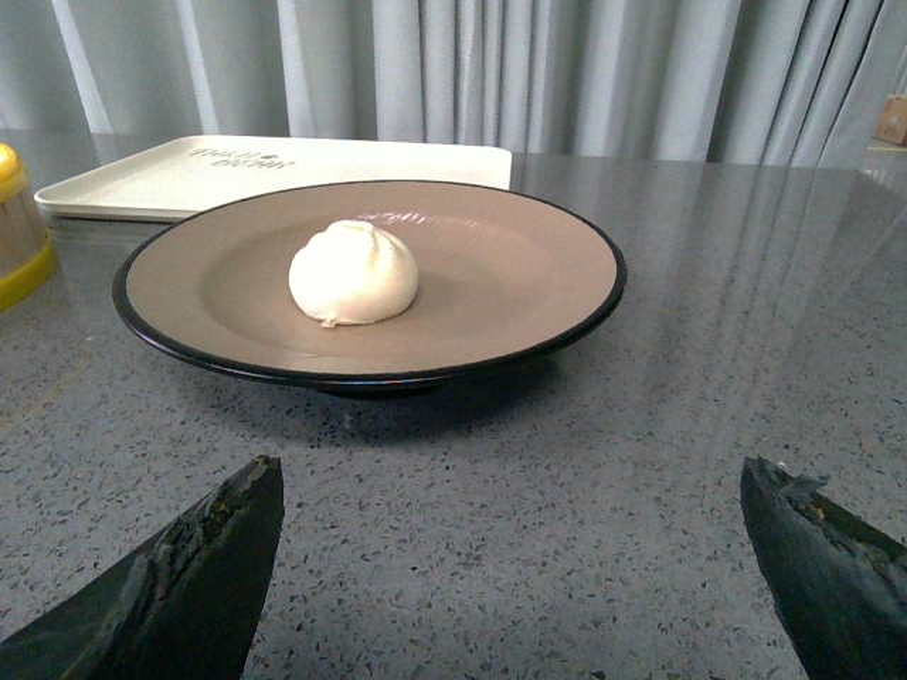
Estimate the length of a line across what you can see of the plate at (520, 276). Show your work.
Real size ~ 20.1 cm
Edge pixels: (113, 297), (625, 277)
Size in the image = sqrt((625 - 113)**2 + (297 - 277)**2) = 512 px
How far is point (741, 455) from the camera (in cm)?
21.4
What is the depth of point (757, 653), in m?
0.146
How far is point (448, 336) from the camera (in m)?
0.242
